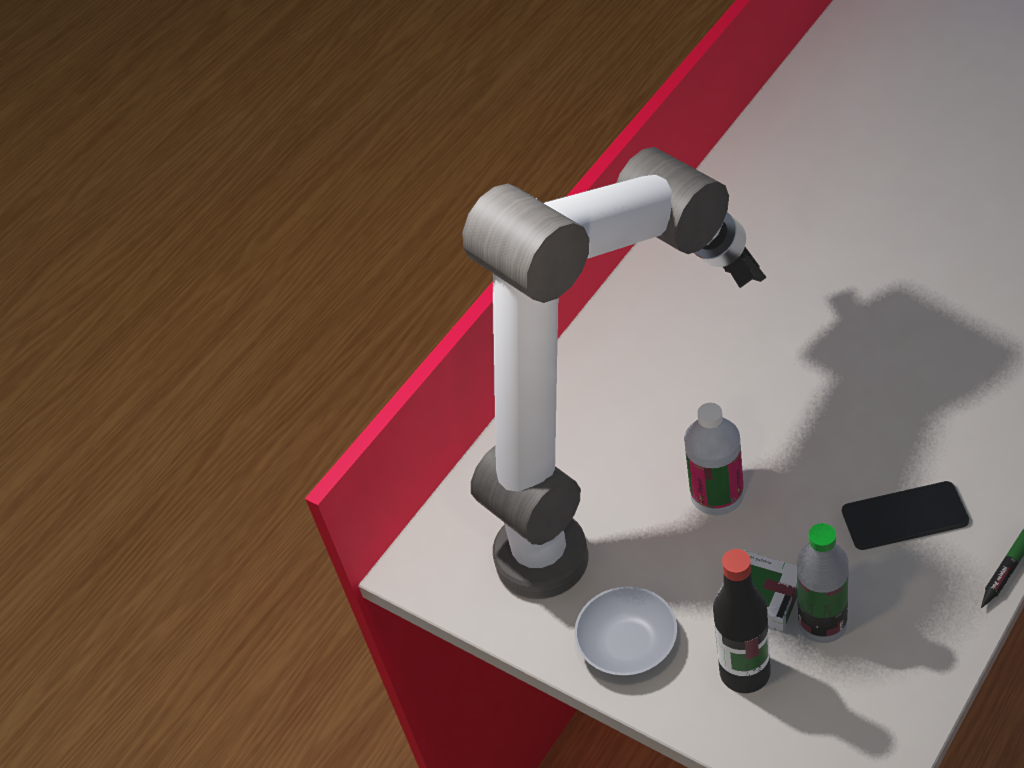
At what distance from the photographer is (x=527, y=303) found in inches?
64.70

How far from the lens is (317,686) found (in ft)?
9.575

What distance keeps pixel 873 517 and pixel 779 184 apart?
63.7 centimetres

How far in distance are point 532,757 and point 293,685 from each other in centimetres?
50.5

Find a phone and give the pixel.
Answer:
(905, 515)

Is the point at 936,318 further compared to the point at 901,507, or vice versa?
the point at 936,318

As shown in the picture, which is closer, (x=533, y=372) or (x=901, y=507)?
(x=533, y=372)

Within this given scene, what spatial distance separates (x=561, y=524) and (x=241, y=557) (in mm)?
1417

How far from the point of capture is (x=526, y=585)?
1928 millimetres

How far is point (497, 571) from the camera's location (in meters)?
1.962

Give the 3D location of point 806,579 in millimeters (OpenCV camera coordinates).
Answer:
(333, 221, 1762)

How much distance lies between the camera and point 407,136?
3.931m

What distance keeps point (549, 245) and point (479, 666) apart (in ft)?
3.286

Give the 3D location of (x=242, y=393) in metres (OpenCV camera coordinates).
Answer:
(-0.594, 0.021, 3.438)

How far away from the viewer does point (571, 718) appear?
2794mm

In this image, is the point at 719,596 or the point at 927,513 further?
the point at 927,513

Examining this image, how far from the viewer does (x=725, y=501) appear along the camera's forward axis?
197.1cm

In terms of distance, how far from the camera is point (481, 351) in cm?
206.1
